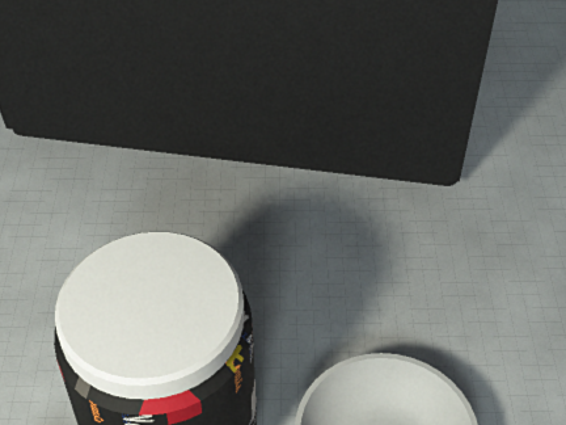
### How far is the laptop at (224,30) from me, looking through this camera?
Approximately 536 mm.

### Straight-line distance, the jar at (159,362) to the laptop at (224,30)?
Approximately 216 mm.

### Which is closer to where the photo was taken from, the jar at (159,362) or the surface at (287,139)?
The jar at (159,362).

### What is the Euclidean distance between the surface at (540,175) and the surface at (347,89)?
Approximately 157 mm.

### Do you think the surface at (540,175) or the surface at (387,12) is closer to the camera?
The surface at (387,12).

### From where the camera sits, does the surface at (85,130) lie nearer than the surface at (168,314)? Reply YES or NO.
NO.

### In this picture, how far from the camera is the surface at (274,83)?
Approximately 564 mm.

